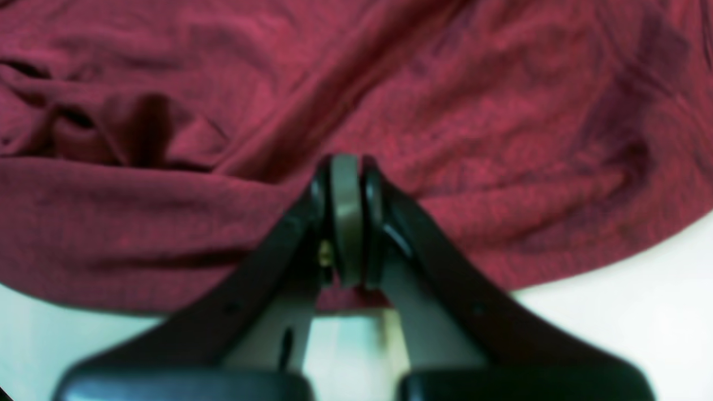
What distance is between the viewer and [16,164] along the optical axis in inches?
6.42

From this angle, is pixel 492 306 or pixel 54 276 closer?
pixel 492 306

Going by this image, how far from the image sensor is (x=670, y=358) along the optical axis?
0.107m

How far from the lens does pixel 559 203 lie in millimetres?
116

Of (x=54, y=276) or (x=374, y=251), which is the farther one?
(x=54, y=276)

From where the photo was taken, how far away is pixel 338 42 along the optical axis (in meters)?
0.140

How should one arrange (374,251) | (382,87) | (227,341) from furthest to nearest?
(382,87)
(374,251)
(227,341)

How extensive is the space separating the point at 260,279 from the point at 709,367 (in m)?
0.154

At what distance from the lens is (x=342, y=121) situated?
0.455 feet

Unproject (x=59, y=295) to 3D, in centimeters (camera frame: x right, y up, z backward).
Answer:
(-15.3, -4.9, -15.8)

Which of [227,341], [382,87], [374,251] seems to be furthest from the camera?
[382,87]

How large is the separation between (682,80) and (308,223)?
146 millimetres

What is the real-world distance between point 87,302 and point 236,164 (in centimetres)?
10.6

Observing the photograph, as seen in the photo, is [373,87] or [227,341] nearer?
[227,341]

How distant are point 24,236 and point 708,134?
1.019 ft

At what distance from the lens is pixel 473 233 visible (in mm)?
120

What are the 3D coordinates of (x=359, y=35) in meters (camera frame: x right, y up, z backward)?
(0.001, 0.072, -0.135)

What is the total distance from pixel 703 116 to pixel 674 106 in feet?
0.035

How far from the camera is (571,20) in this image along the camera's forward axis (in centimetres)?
12.1

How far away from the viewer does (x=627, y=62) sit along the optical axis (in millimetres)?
117

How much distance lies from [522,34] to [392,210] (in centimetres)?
9.7

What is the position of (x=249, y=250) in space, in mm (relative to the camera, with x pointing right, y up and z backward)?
(-48, -23, -139)

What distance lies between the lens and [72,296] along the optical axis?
0.157 metres
